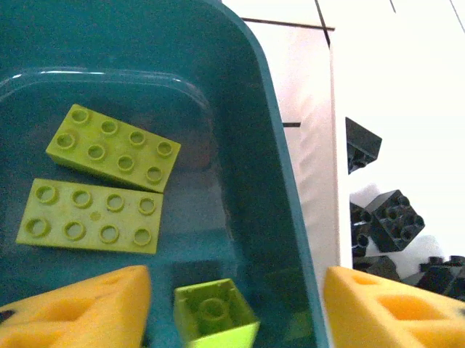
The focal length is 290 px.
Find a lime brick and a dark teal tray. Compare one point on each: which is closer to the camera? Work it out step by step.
Lime brick: pixel (92, 143), depth ≈ 15.4 cm
Dark teal tray: pixel (175, 68), depth ≈ 18.9 cm
Depths: 15.4 < 18.9
Answer: lime brick
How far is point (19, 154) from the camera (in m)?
0.158
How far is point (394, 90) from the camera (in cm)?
24.6
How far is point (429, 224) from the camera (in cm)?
22.7
